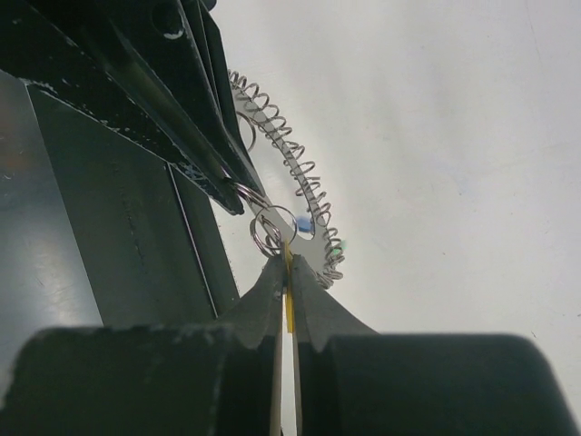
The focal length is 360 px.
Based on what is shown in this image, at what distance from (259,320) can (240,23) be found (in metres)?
0.432

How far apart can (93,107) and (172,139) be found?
25 millimetres

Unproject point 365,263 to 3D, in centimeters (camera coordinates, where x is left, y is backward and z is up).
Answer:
(-9.2, -44.2, -5.1)

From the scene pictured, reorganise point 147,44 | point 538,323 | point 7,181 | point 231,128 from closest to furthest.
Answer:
point 147,44, point 231,128, point 7,181, point 538,323

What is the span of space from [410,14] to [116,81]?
438 millimetres

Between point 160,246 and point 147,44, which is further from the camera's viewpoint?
point 160,246

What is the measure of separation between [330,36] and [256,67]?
3.86 inches

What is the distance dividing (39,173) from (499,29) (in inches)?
23.09

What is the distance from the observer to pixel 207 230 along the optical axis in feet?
1.420

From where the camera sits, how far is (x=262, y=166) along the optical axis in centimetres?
43.0

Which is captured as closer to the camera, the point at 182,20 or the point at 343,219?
the point at 182,20

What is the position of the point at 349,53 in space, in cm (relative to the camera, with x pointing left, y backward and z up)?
(-7.0, -42.9, 20.6)

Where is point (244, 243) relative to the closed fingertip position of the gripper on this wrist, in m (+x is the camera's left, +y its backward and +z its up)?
(0.056, -0.285, -0.008)

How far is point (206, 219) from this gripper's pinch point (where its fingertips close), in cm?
30.1

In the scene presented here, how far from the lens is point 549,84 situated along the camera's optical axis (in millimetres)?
442

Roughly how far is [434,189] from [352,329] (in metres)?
0.406

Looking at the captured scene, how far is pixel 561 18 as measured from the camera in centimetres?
43.9

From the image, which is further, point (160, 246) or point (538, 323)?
point (538, 323)

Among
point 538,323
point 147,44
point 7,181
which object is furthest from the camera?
point 538,323

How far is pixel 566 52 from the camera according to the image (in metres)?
0.441

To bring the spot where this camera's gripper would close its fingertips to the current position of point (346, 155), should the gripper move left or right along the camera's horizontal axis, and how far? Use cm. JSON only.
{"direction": "right", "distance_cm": 6.8}

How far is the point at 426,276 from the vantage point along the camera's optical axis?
446 millimetres

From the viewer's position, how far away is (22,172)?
16.29 inches

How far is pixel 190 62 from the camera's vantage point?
0.105m

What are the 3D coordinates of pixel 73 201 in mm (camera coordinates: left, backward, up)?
(260, -417, 26)

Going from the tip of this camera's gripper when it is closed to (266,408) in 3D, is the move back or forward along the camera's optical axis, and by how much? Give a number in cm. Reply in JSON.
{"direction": "back", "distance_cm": 8.7}

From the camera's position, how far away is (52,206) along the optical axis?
41.7 centimetres
